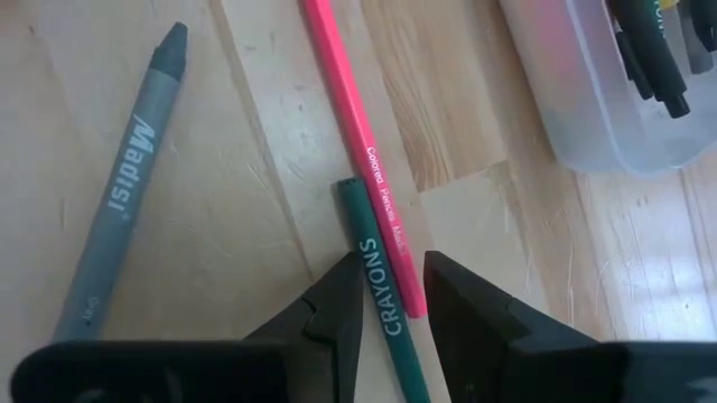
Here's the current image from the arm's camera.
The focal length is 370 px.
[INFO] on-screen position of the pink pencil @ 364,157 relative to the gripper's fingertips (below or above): above
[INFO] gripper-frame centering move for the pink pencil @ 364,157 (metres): 0.009 to the left and 0.029 up
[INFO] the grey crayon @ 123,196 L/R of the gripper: left
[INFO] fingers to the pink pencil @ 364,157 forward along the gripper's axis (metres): 0.017
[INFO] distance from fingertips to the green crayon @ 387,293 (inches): 0.5
